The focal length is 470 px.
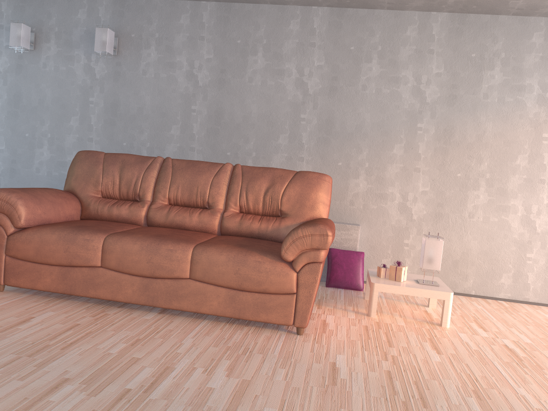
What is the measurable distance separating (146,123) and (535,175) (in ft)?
11.7

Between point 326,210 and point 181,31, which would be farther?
point 181,31

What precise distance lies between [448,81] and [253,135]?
181cm

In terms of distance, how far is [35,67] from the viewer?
4754mm

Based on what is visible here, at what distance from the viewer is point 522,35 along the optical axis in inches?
161

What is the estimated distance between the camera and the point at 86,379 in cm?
194

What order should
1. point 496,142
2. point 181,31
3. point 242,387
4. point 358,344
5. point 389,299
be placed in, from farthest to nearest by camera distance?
point 181,31 → point 496,142 → point 389,299 → point 358,344 → point 242,387

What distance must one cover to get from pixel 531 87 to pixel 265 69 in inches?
92.1

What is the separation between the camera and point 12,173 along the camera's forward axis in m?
4.85

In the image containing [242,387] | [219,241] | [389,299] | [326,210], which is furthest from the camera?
[389,299]

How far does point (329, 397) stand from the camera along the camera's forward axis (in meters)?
1.99

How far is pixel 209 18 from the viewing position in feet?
14.7

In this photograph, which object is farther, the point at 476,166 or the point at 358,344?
the point at 476,166

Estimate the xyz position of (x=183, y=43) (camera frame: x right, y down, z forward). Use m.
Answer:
(-0.86, -1.55, 4.52)

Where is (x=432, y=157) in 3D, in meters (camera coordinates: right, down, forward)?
(1.42, -0.43, 4.24)

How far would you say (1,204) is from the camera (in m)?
2.94

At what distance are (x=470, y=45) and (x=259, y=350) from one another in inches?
129

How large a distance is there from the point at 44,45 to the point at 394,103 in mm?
3473

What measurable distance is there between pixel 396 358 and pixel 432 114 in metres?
2.47

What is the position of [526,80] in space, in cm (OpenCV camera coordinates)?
(218, -108, 409)

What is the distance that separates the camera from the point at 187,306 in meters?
2.81

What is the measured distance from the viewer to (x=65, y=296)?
3044 millimetres

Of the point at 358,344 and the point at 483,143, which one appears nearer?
the point at 358,344
